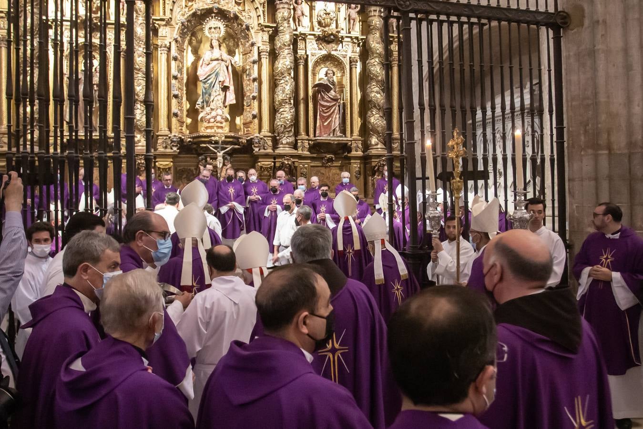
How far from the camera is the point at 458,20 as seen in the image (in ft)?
19.4

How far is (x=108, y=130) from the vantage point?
1426 cm

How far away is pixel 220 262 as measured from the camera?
3.92 m

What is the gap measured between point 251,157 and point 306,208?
6.46 meters

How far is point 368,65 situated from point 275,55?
2.45 m

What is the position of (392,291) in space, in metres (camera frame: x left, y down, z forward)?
(-0.65, 0.71, 5.55)

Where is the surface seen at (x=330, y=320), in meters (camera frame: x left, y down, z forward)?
(-0.03, 0.39, 2.21)

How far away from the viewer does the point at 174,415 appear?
6.64 ft

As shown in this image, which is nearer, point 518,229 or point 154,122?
point 518,229

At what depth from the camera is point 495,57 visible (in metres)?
13.5

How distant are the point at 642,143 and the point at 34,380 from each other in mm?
6037

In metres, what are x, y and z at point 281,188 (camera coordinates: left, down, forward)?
(0.91, -0.59, 13.54)

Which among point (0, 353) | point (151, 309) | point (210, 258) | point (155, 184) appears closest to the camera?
point (151, 309)

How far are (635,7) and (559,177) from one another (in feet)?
6.59

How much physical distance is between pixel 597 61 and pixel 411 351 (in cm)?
585

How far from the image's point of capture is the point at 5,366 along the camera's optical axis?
2.85 meters

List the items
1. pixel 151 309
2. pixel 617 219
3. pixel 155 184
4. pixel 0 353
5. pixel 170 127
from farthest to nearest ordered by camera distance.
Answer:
1. pixel 170 127
2. pixel 155 184
3. pixel 617 219
4. pixel 0 353
5. pixel 151 309

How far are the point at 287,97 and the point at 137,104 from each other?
144 inches

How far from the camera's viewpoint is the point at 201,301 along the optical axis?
379 cm

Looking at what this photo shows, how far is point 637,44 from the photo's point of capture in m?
6.21

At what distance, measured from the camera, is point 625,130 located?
20.6 ft

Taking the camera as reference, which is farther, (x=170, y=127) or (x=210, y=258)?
(x=170, y=127)
